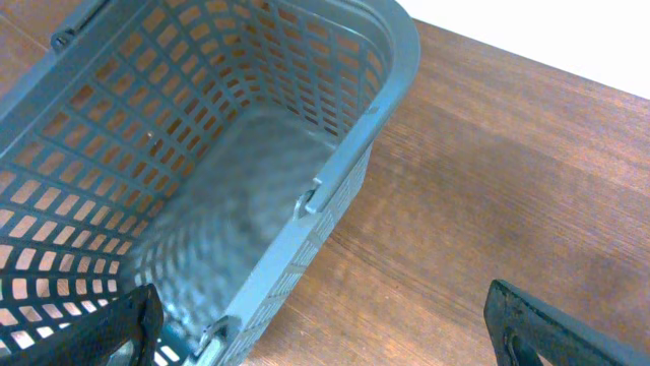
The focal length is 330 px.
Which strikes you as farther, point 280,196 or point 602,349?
point 280,196

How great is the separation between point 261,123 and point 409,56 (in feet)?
1.095

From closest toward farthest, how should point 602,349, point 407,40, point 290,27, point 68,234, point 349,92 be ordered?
point 602,349 → point 407,40 → point 290,27 → point 349,92 → point 68,234

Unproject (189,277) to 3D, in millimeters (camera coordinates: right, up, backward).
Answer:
(-192, -131, -462)

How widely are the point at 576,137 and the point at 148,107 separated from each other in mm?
590

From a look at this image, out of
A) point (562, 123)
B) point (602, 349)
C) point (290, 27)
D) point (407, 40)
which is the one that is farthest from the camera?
point (562, 123)

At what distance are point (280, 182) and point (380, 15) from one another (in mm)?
292

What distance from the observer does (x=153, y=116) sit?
404mm

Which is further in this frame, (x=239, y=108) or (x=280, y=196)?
(x=239, y=108)

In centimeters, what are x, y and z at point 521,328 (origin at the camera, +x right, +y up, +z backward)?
(4.6, -3.4, -7.6)

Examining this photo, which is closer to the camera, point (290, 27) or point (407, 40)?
point (407, 40)

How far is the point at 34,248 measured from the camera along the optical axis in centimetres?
35.3

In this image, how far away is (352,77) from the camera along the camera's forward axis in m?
0.345

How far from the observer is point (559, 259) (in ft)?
1.421

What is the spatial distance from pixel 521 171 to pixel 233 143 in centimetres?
43.5

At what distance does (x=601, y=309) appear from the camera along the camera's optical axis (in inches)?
16.05

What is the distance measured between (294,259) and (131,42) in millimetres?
300

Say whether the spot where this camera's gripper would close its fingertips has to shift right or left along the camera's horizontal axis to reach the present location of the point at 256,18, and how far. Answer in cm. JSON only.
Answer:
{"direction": "left", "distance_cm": 7.5}

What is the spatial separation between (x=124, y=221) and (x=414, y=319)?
41.0cm

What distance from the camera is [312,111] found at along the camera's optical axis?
470 millimetres

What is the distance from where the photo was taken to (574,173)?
46.6 centimetres

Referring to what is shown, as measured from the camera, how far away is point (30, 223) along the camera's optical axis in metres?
0.343

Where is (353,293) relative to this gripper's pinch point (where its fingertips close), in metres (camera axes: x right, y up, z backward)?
(0.040, -0.118, -0.362)

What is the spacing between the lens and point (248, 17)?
1.206ft

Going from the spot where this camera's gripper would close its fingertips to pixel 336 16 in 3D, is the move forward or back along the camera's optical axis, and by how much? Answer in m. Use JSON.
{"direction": "forward", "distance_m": 0.191}

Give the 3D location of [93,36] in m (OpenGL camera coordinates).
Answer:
(-0.220, 0.140, -0.309)

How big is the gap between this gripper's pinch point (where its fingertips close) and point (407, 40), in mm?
208
